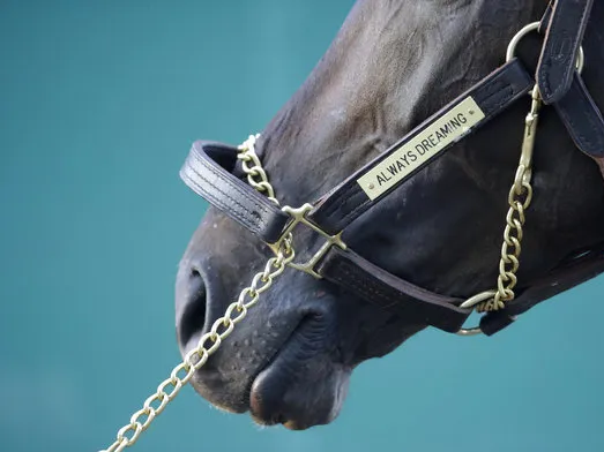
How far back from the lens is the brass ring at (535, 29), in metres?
1.213 metres

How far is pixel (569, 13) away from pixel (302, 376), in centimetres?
39.2 centimetres

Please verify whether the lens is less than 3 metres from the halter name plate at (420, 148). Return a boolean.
True

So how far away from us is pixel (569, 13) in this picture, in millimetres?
1191 millimetres

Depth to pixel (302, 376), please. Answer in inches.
52.8 inches

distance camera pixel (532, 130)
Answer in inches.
48.5 inches

